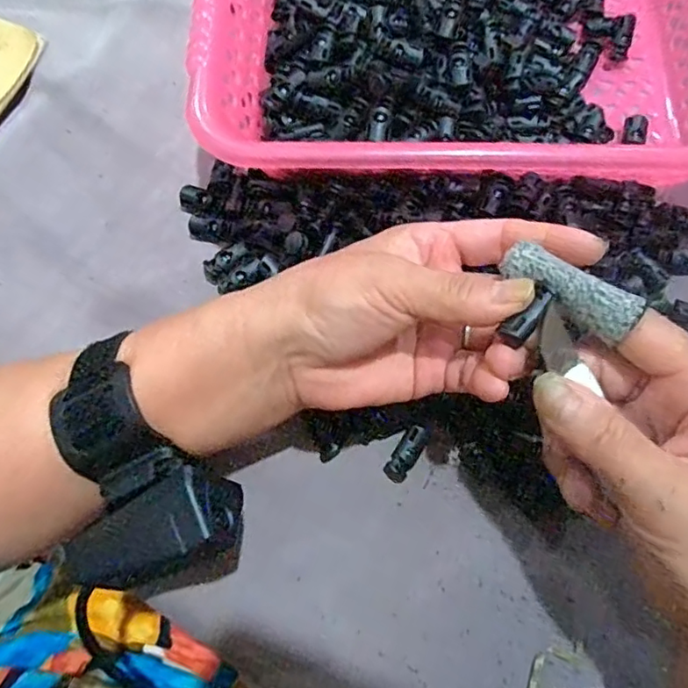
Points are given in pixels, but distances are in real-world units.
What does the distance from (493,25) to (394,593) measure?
1.037 feet

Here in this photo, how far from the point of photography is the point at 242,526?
0.296 m

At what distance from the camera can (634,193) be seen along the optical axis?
0.305 metres

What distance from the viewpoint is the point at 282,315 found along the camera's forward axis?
22.8 centimetres

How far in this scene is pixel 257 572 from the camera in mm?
292

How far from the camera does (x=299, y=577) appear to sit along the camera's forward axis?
292 millimetres

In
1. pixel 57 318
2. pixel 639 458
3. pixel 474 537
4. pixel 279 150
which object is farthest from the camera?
pixel 57 318

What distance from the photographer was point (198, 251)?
0.327 meters

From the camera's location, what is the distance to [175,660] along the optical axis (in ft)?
1.188

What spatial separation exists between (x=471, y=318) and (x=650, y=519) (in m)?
0.088

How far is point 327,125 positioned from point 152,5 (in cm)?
18.9

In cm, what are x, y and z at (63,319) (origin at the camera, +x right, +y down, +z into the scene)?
(-15.7, -1.5, 32.6)

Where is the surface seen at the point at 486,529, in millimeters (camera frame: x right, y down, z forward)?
(72, 91, 292)

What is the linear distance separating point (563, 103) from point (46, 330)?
12.93 inches

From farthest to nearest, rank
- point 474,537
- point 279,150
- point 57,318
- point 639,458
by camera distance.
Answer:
1. point 57,318
2. point 474,537
3. point 279,150
4. point 639,458

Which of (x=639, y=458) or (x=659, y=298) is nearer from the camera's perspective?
(x=639, y=458)

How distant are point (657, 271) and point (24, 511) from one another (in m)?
0.330

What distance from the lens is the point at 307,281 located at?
225 mm

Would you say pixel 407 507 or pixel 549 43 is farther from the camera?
pixel 549 43

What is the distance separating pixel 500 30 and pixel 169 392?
274 mm

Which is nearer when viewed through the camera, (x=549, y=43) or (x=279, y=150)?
(x=279, y=150)

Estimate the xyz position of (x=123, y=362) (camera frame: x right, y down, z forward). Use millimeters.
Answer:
(-92, 7, 243)

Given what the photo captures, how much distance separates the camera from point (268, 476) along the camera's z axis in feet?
0.981
